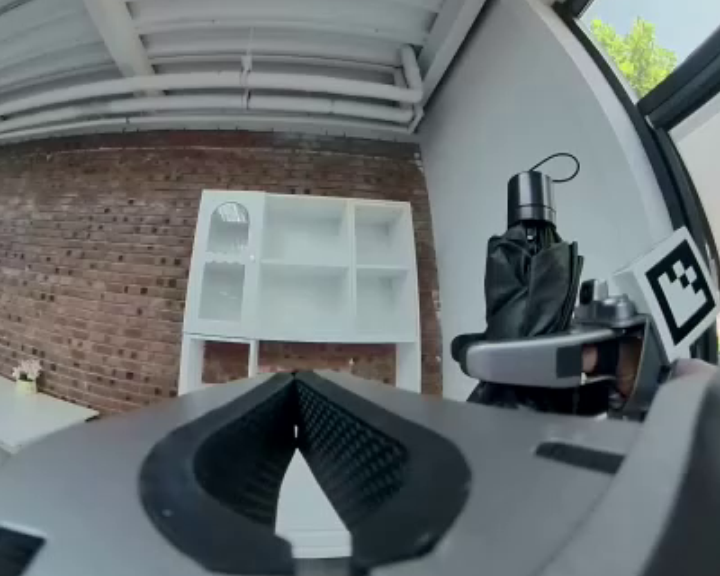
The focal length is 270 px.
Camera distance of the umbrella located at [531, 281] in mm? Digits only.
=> 209
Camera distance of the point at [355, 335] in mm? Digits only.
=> 1150
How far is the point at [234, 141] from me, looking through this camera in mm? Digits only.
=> 1417
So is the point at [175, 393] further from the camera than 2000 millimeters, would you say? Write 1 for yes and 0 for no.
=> 0
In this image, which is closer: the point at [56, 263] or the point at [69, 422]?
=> point at [69, 422]
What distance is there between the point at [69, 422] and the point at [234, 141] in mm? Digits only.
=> 1843
